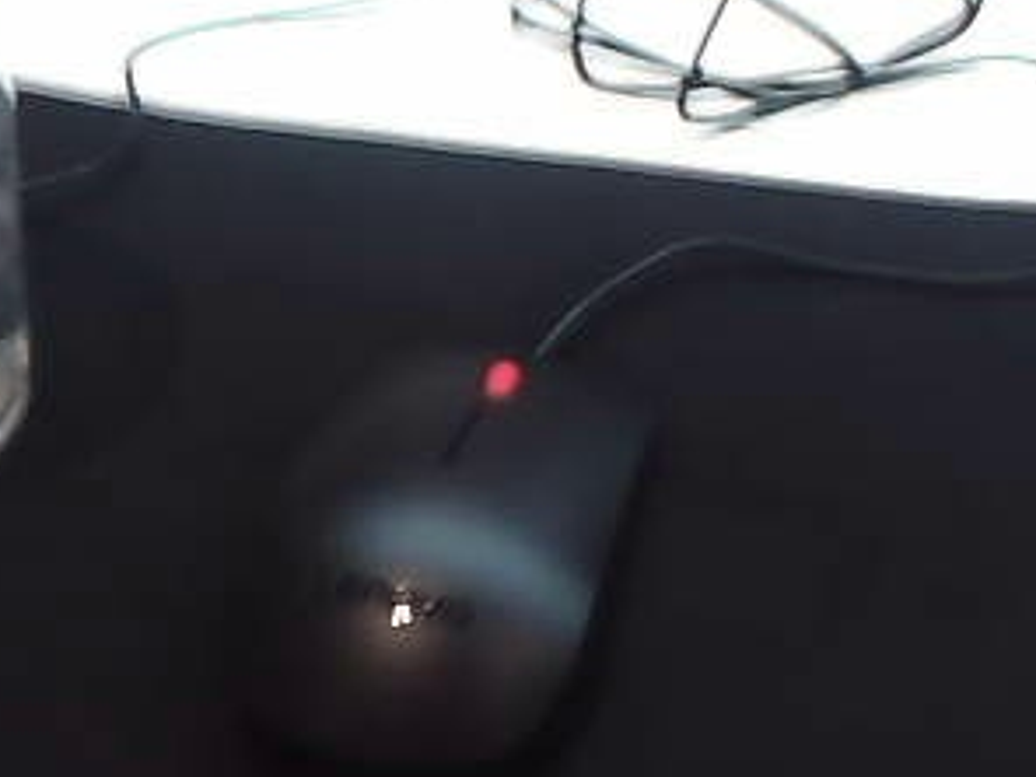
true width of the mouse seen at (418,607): 5.6cm.
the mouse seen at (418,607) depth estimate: 24.9cm.
